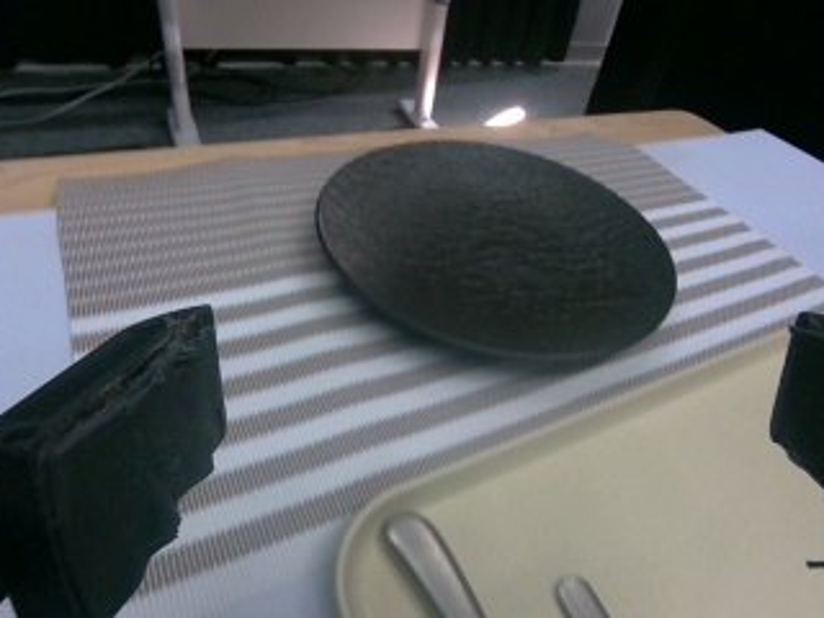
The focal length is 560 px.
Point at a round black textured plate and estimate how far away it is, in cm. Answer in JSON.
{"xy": [500, 253], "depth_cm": 33.2}
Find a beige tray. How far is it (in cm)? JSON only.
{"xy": [652, 498], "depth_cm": 23.1}
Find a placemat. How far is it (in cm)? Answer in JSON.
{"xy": [364, 405], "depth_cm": 24.4}
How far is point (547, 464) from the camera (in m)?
0.233
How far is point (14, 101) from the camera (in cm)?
159.6
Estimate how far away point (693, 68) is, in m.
1.321
